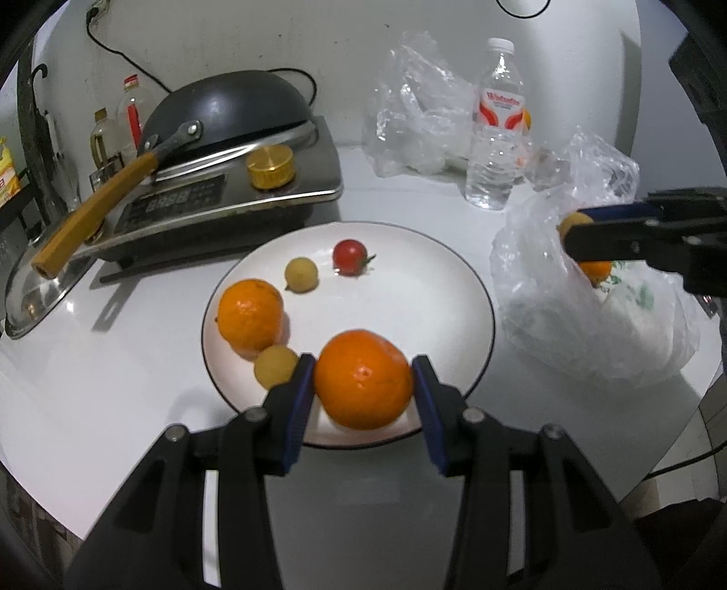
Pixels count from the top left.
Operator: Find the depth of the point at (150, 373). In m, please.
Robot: Looks like 0.154 m.
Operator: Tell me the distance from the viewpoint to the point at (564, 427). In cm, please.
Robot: 12.0 cm or so.
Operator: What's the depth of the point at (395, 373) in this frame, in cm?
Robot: I'd estimate 10.4 cm.
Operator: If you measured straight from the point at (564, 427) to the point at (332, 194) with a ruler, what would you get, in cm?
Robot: Close to 23.1 cm.
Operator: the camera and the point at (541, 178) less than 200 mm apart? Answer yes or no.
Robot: No.
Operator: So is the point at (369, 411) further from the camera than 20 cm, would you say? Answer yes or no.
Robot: No.
